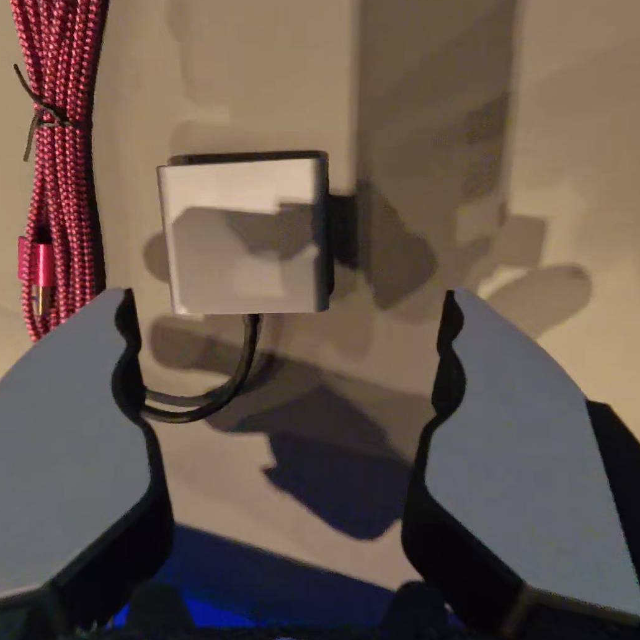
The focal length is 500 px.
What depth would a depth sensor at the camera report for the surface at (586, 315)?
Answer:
Approximately 0.177 m
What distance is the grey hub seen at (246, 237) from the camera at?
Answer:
Approximately 0.167 m
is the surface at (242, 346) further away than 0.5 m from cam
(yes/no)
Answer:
No
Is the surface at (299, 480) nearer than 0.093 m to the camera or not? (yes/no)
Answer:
No
